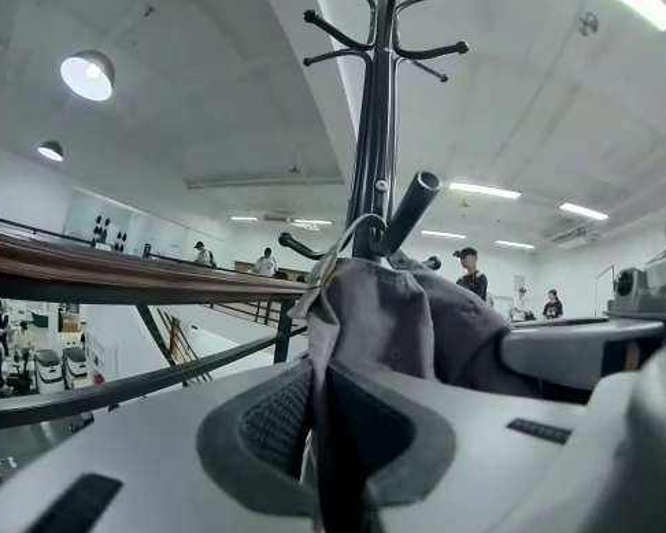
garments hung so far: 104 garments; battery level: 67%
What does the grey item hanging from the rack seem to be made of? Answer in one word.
Fabric

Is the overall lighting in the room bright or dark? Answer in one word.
Bright

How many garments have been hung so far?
So far, 104 garments have been hung.

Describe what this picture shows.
A gripper with dark padded fingers is close to a grey cloth item hanging on a black coat rack, in a large white room with railings, ceiling lights and several people in the background.

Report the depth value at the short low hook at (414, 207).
11cm

